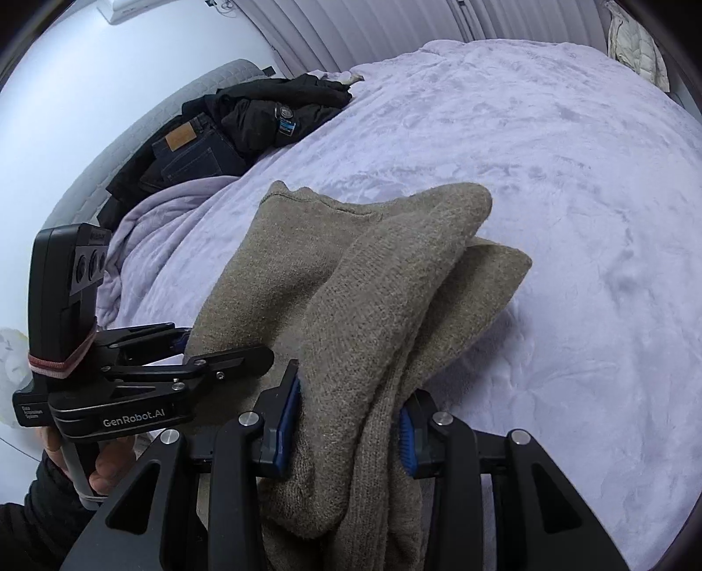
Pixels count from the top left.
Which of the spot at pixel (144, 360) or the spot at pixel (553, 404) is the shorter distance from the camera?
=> the spot at pixel (553, 404)
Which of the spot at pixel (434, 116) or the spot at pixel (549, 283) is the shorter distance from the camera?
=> the spot at pixel (549, 283)
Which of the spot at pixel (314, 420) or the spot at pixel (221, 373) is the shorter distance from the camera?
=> the spot at pixel (314, 420)
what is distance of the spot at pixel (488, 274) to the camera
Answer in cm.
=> 12.0 cm
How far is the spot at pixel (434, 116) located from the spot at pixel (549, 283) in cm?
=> 36.6 cm
